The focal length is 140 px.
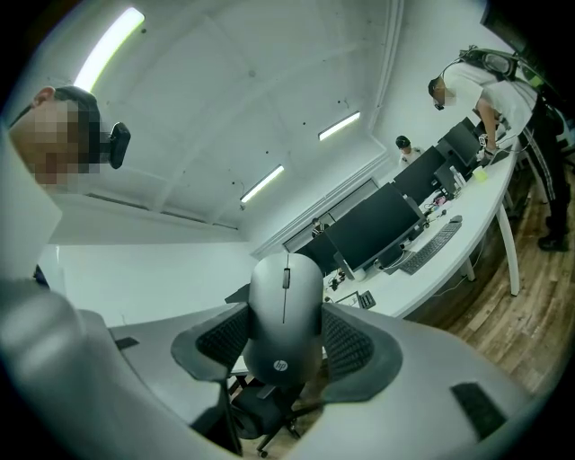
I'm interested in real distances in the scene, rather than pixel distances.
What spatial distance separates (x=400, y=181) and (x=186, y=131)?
2896 millimetres

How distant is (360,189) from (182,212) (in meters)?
4.97

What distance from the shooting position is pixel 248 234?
4305mm

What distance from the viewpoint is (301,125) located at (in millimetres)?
2645

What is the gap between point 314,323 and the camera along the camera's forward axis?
0.10 meters

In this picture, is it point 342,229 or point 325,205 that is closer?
point 342,229

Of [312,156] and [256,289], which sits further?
[312,156]

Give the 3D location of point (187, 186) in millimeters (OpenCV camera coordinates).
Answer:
(-1991, -930, 2260)

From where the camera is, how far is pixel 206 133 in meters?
1.64

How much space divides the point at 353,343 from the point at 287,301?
0.06m

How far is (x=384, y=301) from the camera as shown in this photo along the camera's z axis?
0.49 meters

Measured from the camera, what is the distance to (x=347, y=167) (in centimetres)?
357.8

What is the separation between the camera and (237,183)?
317.0 centimetres

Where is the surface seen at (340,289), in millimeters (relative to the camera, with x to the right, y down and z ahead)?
(392, 414, 903)

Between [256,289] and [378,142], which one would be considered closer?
[256,289]

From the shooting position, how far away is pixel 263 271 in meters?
0.11

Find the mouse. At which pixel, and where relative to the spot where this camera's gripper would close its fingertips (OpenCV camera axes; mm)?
(285, 290), offset (6, -7, -4)

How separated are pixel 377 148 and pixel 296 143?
102.01 inches
